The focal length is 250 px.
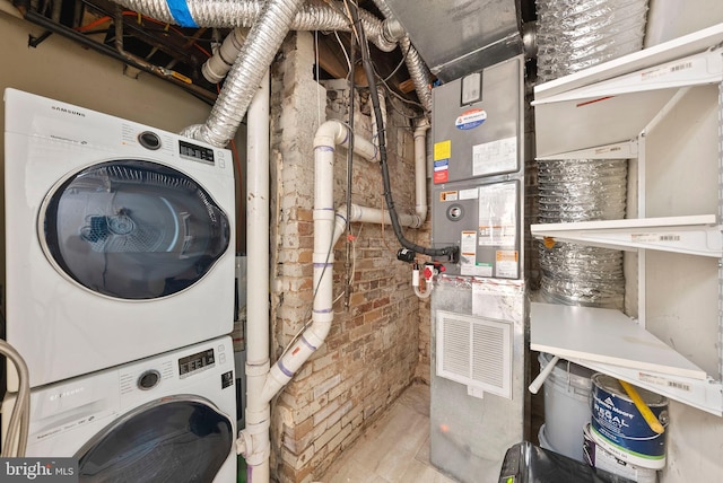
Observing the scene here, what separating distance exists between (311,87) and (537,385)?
5.95 feet

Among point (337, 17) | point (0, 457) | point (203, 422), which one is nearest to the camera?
point (0, 457)

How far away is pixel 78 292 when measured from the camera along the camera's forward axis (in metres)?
0.77

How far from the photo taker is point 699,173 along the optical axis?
725mm

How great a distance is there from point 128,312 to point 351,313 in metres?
1.10

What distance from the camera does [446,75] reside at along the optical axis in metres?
1.53

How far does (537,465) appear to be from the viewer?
0.91 m

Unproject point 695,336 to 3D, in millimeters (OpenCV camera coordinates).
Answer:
(979, 280, 739)

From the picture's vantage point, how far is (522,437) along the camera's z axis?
3.95 feet

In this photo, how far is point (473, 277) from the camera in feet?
4.34

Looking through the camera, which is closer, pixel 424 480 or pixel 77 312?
pixel 77 312

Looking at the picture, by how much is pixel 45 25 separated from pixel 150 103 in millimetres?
413

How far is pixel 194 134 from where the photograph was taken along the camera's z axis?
1224 millimetres

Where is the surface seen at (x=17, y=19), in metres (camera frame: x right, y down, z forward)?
(-1.39, -0.90, 1.02)

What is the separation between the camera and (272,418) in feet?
4.54

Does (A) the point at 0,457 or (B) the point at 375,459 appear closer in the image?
(A) the point at 0,457

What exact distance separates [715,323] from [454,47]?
1476mm

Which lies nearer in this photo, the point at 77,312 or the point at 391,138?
the point at 77,312

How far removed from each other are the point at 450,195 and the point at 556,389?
105 cm

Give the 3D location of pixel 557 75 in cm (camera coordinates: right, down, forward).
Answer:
(84, -71, 108)

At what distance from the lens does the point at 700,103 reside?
72cm

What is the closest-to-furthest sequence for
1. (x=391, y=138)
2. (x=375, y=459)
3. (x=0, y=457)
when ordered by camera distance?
(x=0, y=457), (x=375, y=459), (x=391, y=138)

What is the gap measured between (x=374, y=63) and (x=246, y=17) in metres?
0.92
